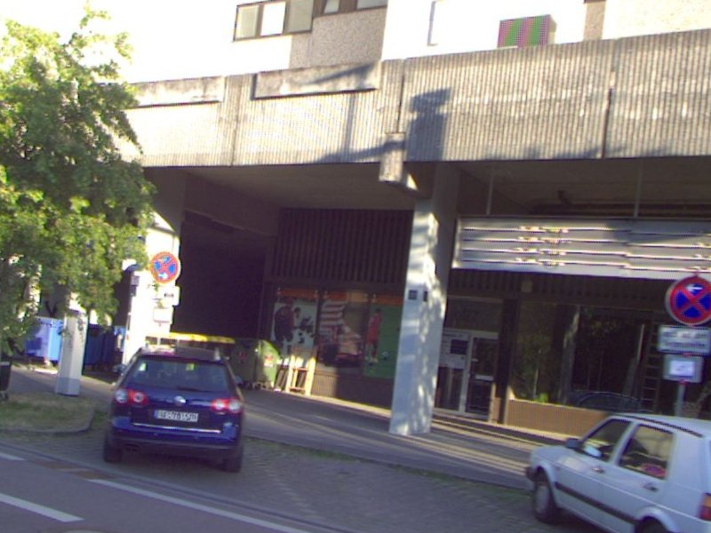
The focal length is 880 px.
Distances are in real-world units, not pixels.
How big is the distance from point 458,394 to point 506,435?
23.6ft

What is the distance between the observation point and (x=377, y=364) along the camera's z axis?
77.6 feet

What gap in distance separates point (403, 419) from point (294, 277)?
29.3 feet

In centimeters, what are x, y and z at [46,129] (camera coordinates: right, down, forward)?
(-446, -192, 1246)

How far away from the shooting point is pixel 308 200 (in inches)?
934

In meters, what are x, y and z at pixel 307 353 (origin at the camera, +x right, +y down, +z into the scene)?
(-1.39, 2.36, 24.76)

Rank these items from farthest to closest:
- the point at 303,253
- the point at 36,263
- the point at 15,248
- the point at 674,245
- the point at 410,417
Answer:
the point at 303,253, the point at 410,417, the point at 674,245, the point at 15,248, the point at 36,263

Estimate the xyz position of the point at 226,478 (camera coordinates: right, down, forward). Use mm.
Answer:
(-1597, 2526, 10609)

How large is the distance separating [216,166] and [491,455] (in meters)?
7.82

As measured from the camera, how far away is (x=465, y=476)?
12.6 metres

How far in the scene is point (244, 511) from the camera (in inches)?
351

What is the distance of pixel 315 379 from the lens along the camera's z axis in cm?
2447

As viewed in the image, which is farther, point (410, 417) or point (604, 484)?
point (410, 417)

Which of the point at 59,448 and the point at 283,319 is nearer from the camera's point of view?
the point at 59,448

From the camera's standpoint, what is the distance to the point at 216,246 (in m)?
31.6

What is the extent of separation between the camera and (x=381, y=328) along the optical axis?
23.7 meters

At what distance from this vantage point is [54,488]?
850 cm

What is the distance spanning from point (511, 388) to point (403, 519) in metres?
12.8

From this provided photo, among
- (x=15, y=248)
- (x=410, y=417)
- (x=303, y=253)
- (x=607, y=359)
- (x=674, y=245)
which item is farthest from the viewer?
(x=607, y=359)

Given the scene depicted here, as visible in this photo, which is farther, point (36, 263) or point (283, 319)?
point (283, 319)

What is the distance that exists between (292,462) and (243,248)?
18911 millimetres

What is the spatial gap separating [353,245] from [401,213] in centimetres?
160

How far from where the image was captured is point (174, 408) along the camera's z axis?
10062 mm
